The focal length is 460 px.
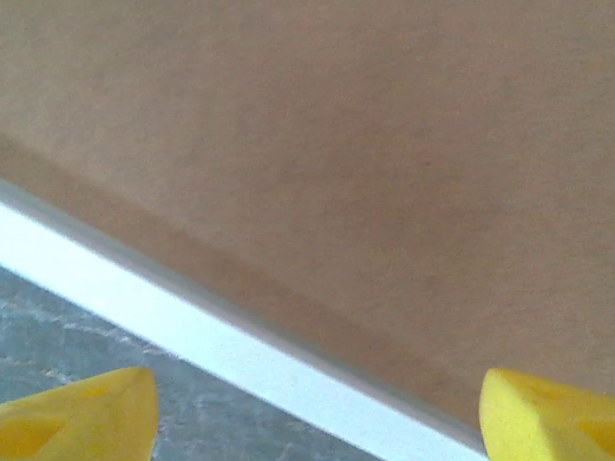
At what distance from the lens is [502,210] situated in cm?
13.1

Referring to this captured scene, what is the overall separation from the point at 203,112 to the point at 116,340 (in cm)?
9.1

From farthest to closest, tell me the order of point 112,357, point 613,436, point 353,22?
point 112,357 → point 353,22 → point 613,436

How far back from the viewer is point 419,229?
136 mm

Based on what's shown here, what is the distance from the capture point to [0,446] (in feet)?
0.23

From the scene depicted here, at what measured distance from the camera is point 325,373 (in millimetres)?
145

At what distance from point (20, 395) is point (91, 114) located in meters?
0.12

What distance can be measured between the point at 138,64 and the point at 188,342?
85mm

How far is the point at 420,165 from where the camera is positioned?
0.427 ft

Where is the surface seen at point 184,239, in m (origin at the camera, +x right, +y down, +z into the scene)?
(-0.038, 0.003, 0.144)

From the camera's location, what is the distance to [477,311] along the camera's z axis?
0.464 ft

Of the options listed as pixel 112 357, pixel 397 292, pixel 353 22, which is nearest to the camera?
pixel 353 22

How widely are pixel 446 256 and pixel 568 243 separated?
0.115 ft

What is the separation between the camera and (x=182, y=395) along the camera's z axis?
0.569ft

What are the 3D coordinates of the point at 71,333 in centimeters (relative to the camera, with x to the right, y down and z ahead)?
(-8.5, 3.7, 16.9)

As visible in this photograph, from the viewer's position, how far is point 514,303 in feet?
0.46

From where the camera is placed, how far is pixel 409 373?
150mm

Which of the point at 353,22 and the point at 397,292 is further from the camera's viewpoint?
the point at 397,292

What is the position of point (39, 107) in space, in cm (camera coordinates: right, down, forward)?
(-7.9, -3.6, 13.6)

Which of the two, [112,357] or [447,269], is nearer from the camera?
[447,269]

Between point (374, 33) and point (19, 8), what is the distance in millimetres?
100

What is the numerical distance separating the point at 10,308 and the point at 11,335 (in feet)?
0.04

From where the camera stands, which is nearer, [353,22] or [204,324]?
[353,22]
